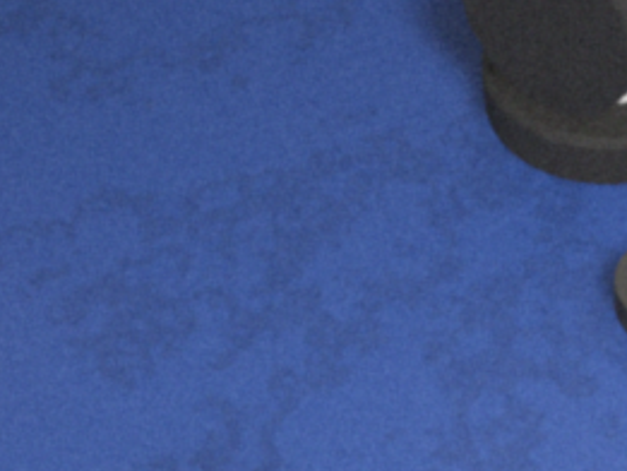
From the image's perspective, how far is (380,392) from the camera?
0.528 metres

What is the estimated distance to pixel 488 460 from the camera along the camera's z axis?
493mm

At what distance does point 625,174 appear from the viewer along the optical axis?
575mm

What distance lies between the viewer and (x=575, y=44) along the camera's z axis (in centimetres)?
53.0

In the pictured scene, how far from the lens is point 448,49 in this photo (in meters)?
0.680

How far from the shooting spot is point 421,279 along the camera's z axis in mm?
569
